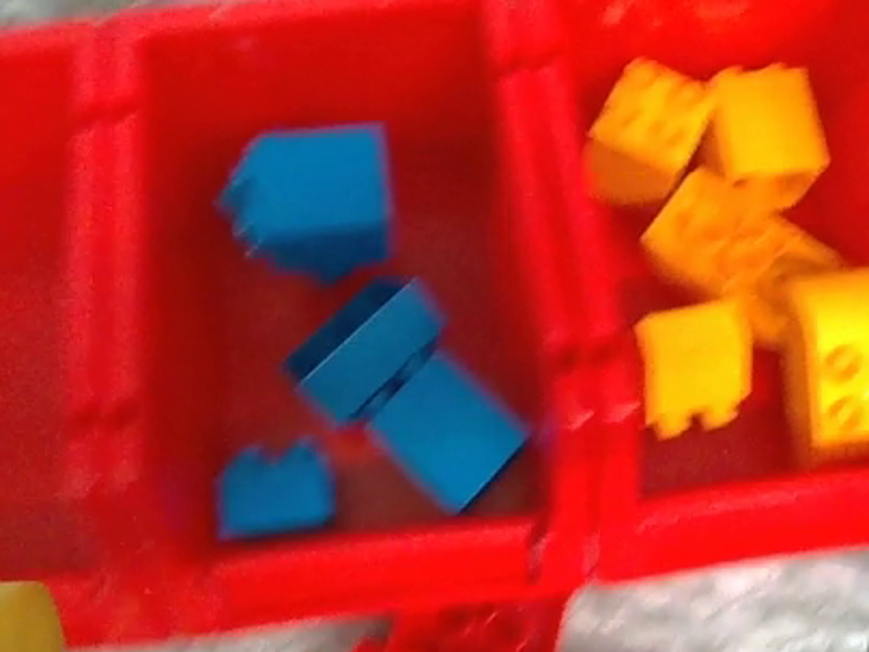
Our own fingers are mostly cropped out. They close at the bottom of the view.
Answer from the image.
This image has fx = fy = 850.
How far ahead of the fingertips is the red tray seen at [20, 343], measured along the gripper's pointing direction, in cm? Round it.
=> Looks like 19 centimetres.
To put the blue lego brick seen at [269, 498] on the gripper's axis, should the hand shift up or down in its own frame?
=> It's down.
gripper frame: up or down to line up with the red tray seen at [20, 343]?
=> Shift down.
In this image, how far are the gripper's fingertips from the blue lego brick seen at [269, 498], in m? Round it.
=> Around 0.16 metres, I'd say.
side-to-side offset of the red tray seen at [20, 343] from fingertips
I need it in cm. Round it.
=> That's 15 centimetres to the left.
